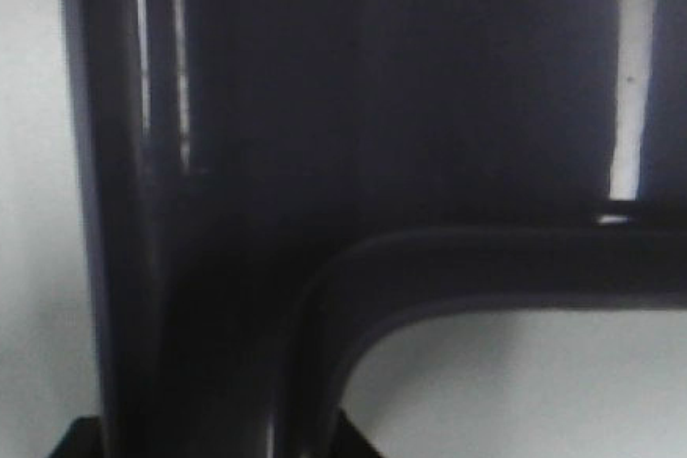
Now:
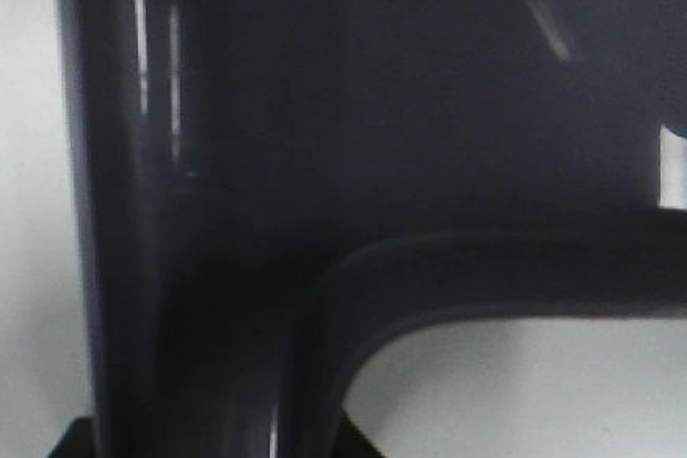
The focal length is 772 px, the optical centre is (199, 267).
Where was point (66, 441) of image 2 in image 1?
on the gripper
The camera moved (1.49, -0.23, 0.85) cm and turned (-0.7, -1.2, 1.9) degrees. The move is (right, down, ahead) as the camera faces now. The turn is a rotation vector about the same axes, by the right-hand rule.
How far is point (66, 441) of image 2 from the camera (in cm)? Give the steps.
Match in image 1: it moves with the camera, so can't triangulate
Estimated depth ≈ 10.7 cm
